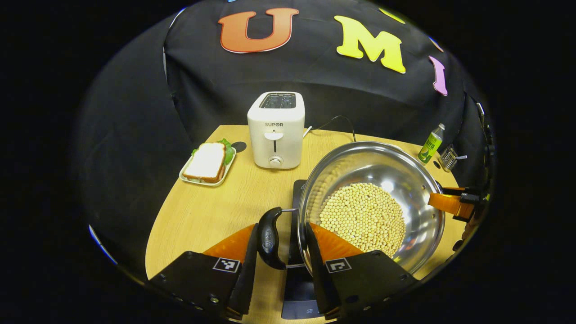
Q: Check which of the surface at (219, 222) and the surface at (398, 102) is farther from the camera.
A: The surface at (398, 102)
Q: The surface at (219, 222) is how far from the surface at (399, 195)?
A: 347 millimeters
Q: How far back from the lens is the surface at (367, 155)?
A: 208 millimeters
Q: Identify the one closer to the camera: the surface at (390, 77) or the surface at (399, 195).
A: The surface at (399, 195)
Q: the depth at the surface at (367, 72)?
A: 400 millimeters
